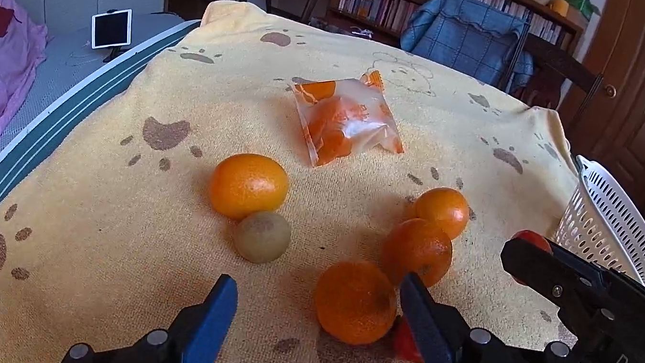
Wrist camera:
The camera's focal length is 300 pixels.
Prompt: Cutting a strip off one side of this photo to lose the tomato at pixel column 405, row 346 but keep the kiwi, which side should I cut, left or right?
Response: right

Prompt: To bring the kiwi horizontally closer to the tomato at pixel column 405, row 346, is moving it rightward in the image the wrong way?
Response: no

